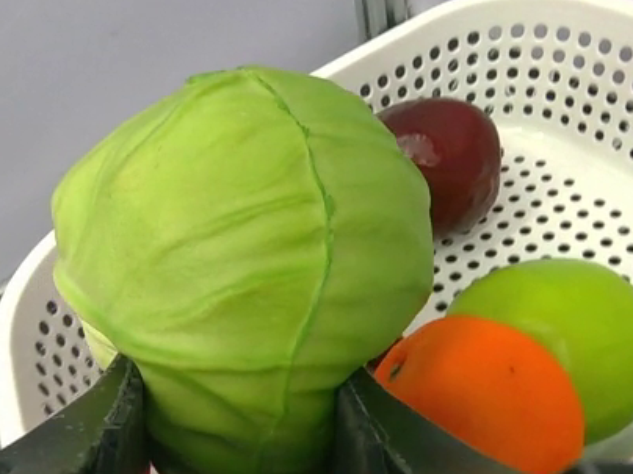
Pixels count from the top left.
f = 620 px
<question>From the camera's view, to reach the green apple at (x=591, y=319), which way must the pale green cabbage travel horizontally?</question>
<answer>Right</answer>
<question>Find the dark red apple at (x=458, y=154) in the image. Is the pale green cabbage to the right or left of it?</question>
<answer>Left</answer>
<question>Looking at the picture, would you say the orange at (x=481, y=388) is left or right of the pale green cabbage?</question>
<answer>Right</answer>
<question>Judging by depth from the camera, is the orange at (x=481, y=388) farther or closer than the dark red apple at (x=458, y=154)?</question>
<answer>Closer</answer>
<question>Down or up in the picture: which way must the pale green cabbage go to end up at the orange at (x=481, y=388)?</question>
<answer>Down</answer>
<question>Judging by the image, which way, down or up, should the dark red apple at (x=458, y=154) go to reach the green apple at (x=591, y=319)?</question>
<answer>Down</answer>
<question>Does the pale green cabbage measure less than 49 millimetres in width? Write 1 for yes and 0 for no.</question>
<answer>0</answer>
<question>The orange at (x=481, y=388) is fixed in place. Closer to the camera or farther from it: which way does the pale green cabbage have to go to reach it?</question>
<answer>Farther</answer>
